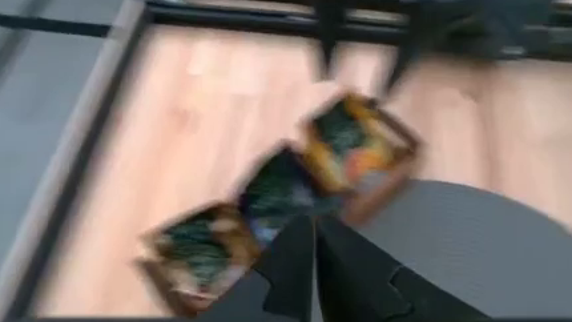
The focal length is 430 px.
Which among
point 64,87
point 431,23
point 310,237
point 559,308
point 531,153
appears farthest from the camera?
point 64,87

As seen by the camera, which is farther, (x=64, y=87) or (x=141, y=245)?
(x=64, y=87)

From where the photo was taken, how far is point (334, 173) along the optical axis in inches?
14.53

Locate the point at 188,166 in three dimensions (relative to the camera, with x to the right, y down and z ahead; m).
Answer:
(-0.098, 0.006, 0.429)

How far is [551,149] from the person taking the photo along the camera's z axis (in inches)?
16.99

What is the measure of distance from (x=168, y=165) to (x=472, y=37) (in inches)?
13.94

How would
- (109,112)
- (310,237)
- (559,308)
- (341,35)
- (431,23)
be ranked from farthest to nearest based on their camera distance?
(109,112)
(559,308)
(341,35)
(431,23)
(310,237)

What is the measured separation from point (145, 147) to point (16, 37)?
1647 millimetres

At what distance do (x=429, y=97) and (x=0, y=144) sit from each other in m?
1.493

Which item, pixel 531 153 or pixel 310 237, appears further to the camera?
pixel 531 153

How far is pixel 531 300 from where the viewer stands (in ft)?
1.182

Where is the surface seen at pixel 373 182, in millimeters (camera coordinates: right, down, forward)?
(73, 19, 367)

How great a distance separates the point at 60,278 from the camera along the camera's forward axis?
0.375 metres

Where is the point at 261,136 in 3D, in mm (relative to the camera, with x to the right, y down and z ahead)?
(-26, -25, 444)

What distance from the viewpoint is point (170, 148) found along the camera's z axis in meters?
0.439

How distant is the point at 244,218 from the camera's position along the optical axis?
33.5 cm

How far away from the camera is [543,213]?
39.7 centimetres

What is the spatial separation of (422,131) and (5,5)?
200.8 cm

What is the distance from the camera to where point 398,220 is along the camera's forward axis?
1.298 feet

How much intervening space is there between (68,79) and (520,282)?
163.7 centimetres

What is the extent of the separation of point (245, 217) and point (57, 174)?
0.668 feet

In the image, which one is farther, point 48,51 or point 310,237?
point 48,51

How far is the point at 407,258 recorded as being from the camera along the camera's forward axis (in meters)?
0.379
